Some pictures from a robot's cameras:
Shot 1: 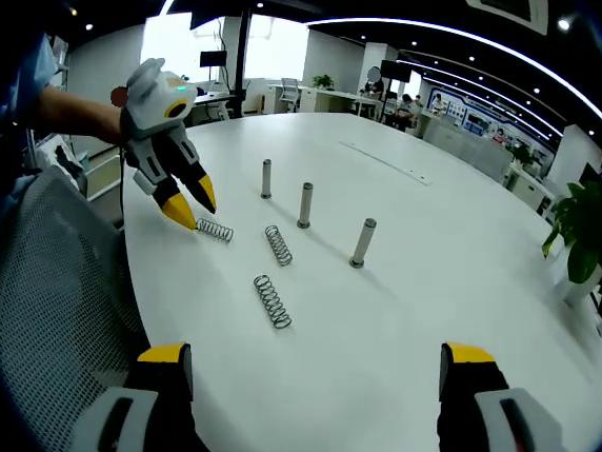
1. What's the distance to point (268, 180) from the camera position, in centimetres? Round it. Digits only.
31
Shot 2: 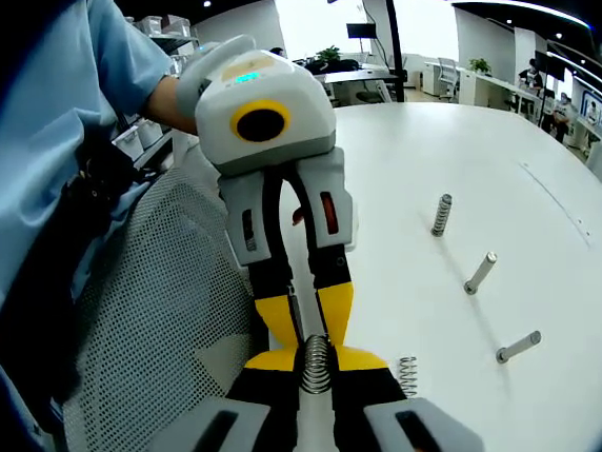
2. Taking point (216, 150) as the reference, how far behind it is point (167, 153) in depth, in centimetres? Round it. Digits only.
151
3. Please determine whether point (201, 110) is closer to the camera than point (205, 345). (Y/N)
Y
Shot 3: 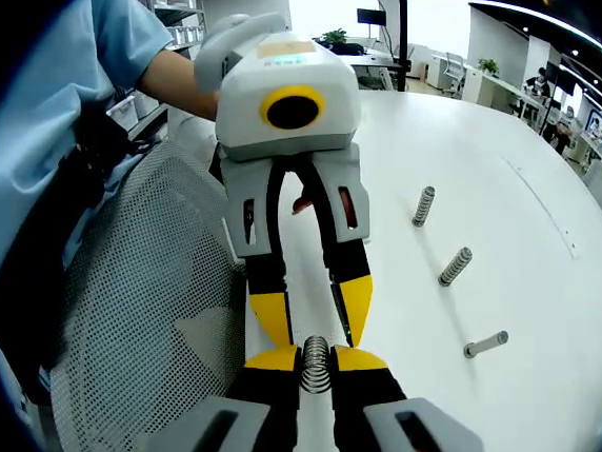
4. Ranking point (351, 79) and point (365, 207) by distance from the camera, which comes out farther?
point (365, 207)
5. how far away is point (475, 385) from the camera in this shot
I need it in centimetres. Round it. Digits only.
12
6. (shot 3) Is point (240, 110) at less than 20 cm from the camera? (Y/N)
Y
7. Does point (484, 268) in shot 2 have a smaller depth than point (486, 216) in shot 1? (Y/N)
Y
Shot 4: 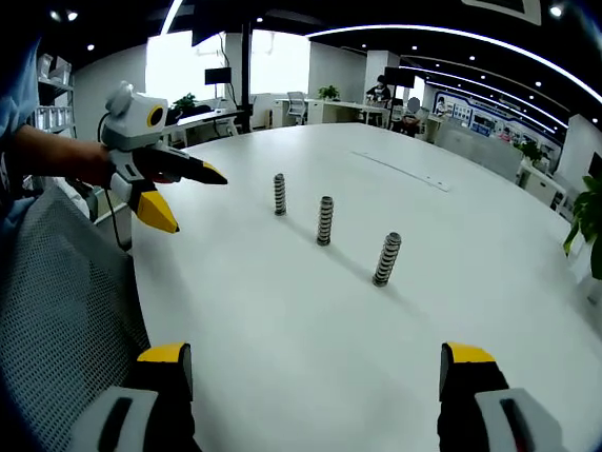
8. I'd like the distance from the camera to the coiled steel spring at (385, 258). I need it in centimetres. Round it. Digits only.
19
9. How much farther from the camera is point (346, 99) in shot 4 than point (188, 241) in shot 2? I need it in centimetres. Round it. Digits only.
480
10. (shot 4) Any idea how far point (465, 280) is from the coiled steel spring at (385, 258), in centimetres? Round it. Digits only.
12
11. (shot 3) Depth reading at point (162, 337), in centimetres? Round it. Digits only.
16
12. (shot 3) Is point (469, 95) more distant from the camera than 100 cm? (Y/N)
Y
